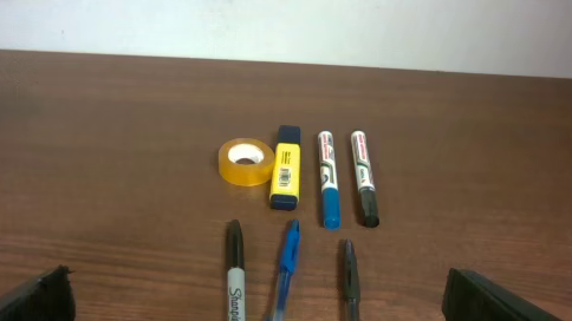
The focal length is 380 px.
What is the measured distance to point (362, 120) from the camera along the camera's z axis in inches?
19.05

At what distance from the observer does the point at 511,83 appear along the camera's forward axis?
607mm

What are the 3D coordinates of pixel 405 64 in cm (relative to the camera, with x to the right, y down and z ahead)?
(19.1, -15.5, 62.2)

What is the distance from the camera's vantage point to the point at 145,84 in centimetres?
52.7

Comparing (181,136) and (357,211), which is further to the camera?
(181,136)

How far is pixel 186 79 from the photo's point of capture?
0.545 m

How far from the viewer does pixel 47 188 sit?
0.348m

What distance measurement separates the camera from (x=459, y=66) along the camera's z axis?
2.046 feet

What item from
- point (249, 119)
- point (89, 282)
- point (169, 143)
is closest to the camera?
point (89, 282)

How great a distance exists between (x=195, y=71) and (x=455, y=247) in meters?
0.421

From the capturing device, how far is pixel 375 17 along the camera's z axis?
0.575 m

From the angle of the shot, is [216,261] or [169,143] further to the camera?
[169,143]

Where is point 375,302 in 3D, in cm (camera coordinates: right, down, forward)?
(6.3, 10.2, 28.1)

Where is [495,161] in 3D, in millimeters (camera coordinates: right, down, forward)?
(230, 0, 435)

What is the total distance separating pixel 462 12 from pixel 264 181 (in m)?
0.418

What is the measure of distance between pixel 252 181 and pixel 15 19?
50.6 centimetres

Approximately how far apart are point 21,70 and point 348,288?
553mm

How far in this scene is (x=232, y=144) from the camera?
0.393 meters

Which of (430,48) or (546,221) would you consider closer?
(546,221)

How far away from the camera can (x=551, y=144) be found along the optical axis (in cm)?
47.1

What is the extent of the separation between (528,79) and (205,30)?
518 mm

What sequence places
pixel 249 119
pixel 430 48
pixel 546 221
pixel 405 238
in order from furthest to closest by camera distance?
pixel 430 48, pixel 249 119, pixel 546 221, pixel 405 238

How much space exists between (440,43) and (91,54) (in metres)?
0.554
